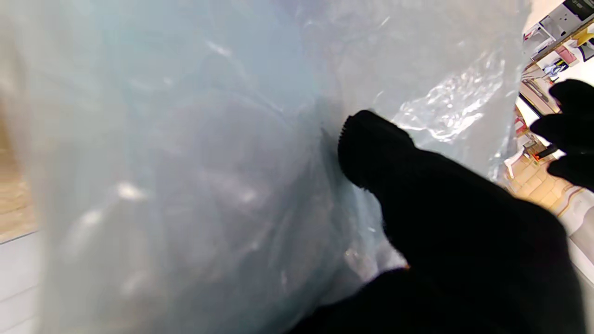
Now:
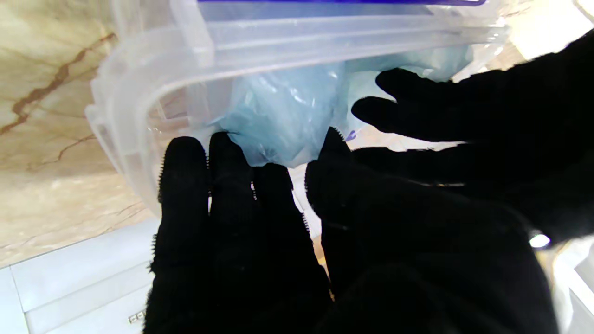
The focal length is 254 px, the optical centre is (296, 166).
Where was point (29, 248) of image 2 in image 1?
out of view
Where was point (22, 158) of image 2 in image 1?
out of view
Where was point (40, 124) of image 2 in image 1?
out of view
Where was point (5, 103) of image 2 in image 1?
out of view
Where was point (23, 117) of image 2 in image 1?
out of view
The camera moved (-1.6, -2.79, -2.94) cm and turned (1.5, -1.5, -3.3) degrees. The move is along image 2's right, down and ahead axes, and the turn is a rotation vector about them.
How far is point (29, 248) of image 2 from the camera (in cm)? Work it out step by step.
In image 1: out of view, so can't triangulate
Depth by eye ~ 23.9 cm
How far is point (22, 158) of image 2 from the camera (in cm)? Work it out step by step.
In image 1: out of view, so can't triangulate
Depth by eye ~ 14.2 cm
